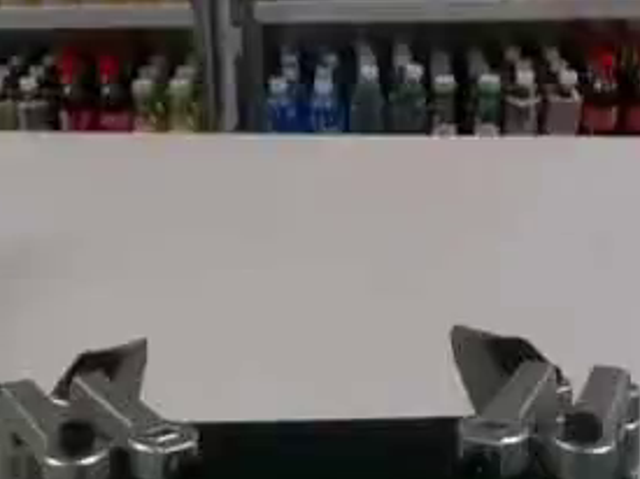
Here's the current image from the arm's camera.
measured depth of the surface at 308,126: 1427mm
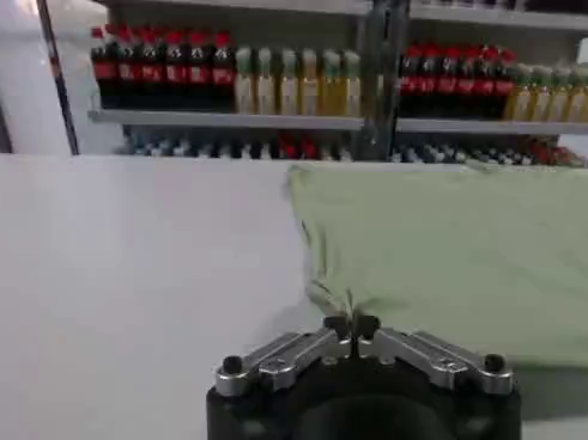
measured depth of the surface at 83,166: 615mm
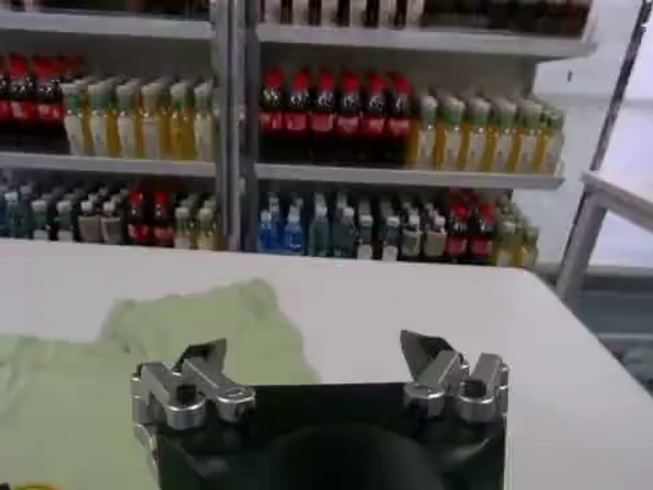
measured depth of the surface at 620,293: 2212mm
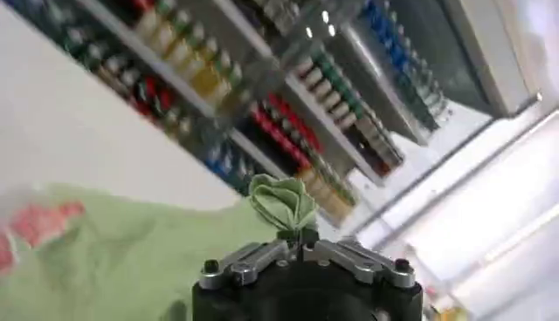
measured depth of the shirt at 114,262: 284mm
